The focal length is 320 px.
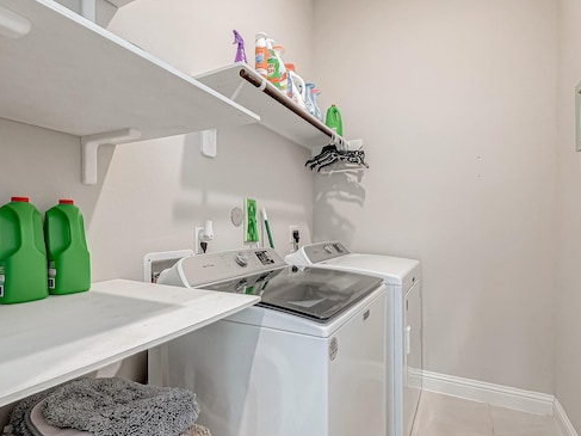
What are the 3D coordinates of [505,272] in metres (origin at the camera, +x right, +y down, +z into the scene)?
(1.47, 0.38, 2.17)

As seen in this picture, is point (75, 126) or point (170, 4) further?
point (170, 4)

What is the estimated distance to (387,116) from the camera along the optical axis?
2.55 m

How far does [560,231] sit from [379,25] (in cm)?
197

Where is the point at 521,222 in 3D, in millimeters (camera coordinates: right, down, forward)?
(1554, 36, 2138)

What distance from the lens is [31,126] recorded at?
0.93m

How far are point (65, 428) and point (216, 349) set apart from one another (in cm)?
43

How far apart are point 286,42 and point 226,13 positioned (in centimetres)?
75

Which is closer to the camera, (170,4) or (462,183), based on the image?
(170,4)

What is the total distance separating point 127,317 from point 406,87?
2.50 m

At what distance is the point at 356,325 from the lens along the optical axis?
1102 millimetres

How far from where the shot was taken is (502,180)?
7.20 ft

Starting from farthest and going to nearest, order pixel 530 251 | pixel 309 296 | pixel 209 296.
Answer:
pixel 530 251 > pixel 309 296 > pixel 209 296

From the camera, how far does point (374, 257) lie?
2.25 metres

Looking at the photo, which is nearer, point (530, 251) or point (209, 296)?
point (209, 296)

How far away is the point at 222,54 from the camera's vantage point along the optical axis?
1706 millimetres

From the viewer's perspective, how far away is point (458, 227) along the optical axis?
7.55 feet

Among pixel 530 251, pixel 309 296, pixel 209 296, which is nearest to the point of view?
pixel 209 296

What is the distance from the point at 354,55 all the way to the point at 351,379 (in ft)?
8.24

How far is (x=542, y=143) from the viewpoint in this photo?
82.7 inches

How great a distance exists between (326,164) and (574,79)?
60.5 inches

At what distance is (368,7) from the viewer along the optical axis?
8.63 feet

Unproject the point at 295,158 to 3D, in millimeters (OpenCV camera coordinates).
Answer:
(39, -451, 2467)
